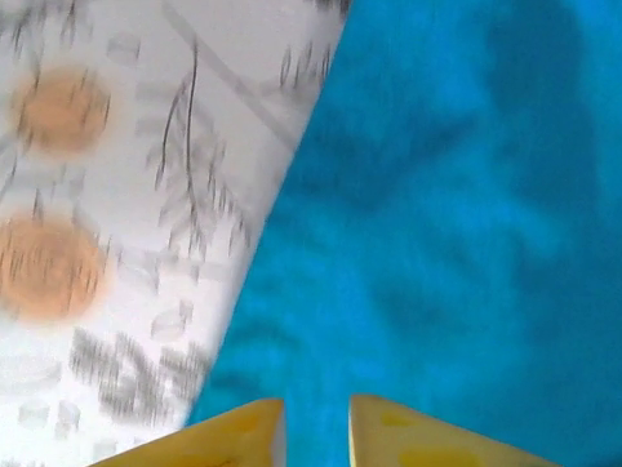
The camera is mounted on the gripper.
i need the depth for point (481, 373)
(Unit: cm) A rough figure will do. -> Point (481, 373) sits 15 cm from the camera.
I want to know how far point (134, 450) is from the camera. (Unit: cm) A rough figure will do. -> The camera sees point (134, 450) at a depth of 7 cm.
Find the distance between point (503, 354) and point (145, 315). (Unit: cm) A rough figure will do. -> distance from point (503, 354) to point (145, 315) is roughly 11 cm
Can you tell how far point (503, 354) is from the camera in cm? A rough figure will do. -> The camera sees point (503, 354) at a depth of 15 cm.
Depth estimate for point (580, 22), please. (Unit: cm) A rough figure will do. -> Point (580, 22) lies at roughly 14 cm from the camera.
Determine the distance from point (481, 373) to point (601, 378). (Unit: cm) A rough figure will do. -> Point (481, 373) and point (601, 378) are 5 cm apart.
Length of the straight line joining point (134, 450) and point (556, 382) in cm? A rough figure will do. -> The estimated distance from point (556, 382) to point (134, 450) is 14 cm.
